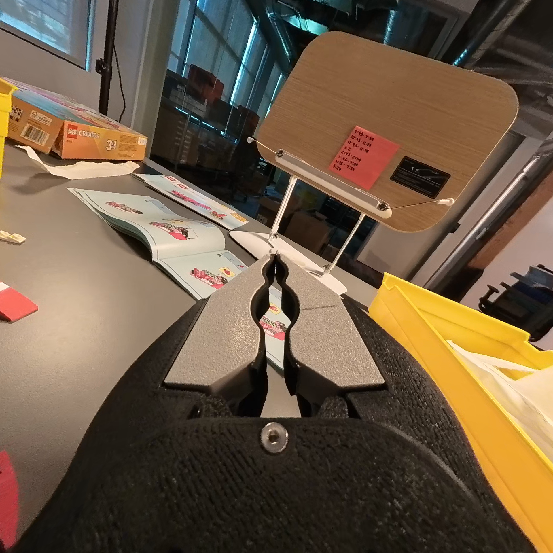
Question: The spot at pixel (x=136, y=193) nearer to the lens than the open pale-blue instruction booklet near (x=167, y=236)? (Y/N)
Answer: N.

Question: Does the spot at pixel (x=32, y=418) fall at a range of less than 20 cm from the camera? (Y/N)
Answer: Y.

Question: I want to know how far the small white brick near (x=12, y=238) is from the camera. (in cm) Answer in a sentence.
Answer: The range from the camera to the small white brick near (x=12, y=238) is 20.0 cm.

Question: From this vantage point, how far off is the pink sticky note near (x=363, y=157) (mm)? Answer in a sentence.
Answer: The distance from the camera to the pink sticky note near (x=363, y=157) is 367 mm.

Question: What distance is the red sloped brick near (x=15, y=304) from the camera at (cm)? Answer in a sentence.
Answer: Relative to the camera, the red sloped brick near (x=15, y=304) sits at a depth of 15.4 cm.

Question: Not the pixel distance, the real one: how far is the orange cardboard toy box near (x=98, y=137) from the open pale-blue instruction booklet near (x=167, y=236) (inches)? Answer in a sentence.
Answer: The 3D distance between the orange cardboard toy box near (x=98, y=137) and the open pale-blue instruction booklet near (x=167, y=236) comes to 13.1 in.

